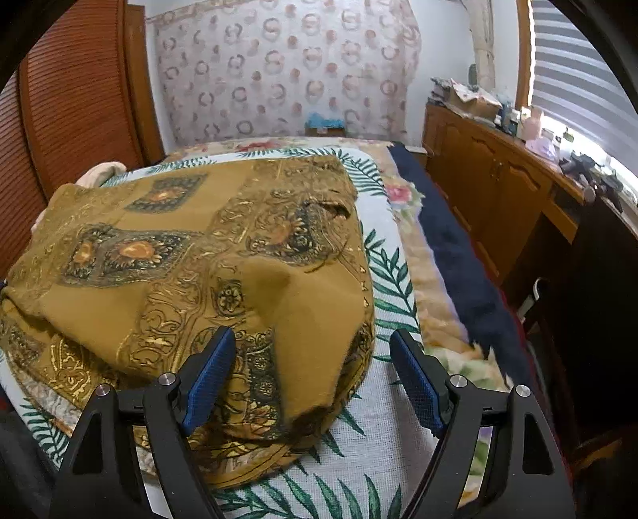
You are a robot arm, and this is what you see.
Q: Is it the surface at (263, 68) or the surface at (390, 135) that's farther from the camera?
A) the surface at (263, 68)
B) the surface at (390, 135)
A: B) the surface at (390, 135)
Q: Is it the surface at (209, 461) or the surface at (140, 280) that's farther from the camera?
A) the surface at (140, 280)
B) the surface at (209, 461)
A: A) the surface at (140, 280)
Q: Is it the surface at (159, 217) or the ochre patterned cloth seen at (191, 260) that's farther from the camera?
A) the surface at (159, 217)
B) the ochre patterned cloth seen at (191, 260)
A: A) the surface at (159, 217)
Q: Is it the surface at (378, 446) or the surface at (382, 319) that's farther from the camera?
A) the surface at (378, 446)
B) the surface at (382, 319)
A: B) the surface at (382, 319)
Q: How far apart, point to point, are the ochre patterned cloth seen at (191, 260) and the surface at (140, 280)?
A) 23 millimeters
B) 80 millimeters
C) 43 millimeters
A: C) 43 millimeters
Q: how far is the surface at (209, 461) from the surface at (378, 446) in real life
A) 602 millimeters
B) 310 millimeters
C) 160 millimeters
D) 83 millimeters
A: D) 83 millimeters
